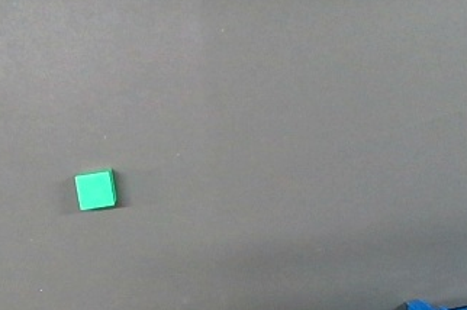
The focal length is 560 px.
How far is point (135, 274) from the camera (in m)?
0.617
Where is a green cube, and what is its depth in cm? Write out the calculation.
Position in the image: (94, 184)
Endpoints: (76, 192), (115, 187)
Size in the image = √((115 − 76)² + (192 − 187)²) = 39 px
Real size ≈ 4.0 cm
Depth = focal length × real size / size in the image = 560 × 4.0 / 39 = 57.4 cm
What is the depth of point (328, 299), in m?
0.623
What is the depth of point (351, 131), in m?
0.592
